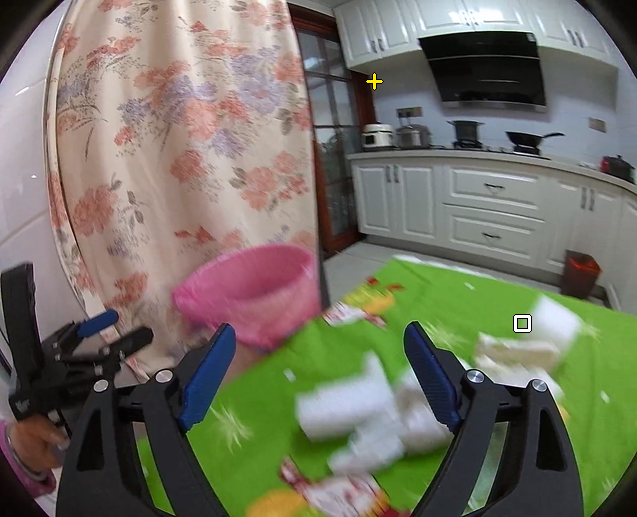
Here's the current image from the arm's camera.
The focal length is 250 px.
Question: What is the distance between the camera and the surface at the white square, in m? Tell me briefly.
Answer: Close to 0.26 m.

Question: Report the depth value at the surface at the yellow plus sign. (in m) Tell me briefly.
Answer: 1.87 m from the camera.

